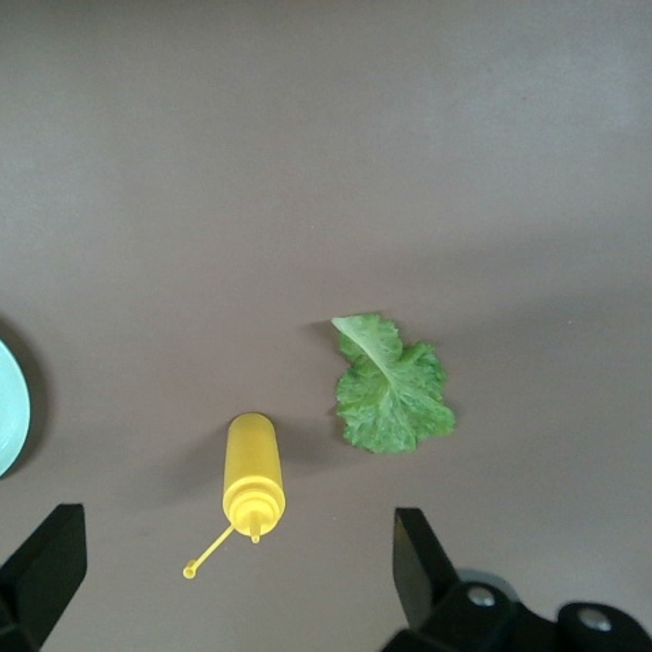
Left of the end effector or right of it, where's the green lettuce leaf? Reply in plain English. To bring the tool in line with the green lettuce leaf, nudge it right.
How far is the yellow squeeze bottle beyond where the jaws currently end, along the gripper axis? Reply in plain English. Looking down the gripper's axis, the fingertips are behind the yellow squeeze bottle by 214 millimetres.
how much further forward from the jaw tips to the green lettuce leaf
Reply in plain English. The approach depth from the fingertips to the green lettuce leaf is about 351 millimetres.
